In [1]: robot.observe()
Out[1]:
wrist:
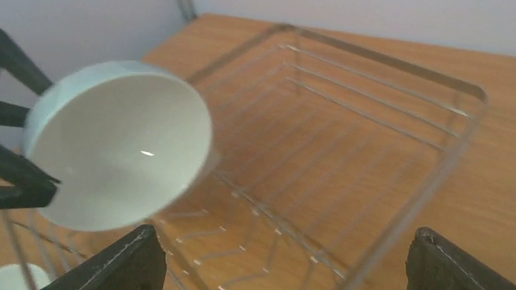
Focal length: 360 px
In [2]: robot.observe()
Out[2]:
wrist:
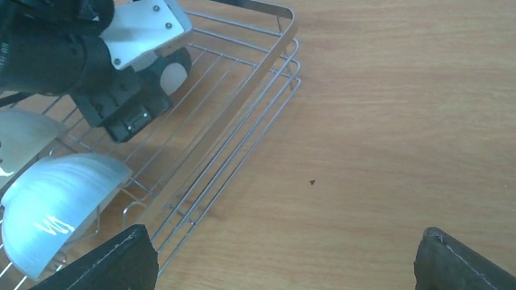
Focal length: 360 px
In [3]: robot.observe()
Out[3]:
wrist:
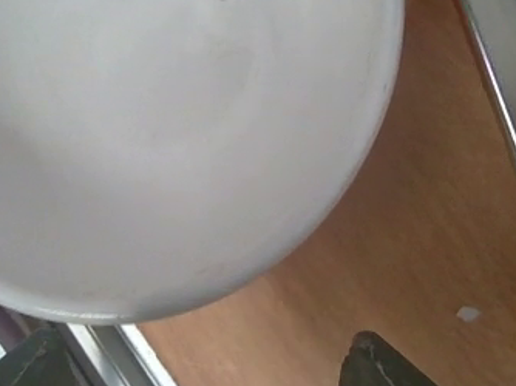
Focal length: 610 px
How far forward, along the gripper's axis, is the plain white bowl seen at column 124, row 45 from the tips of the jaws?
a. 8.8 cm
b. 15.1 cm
a
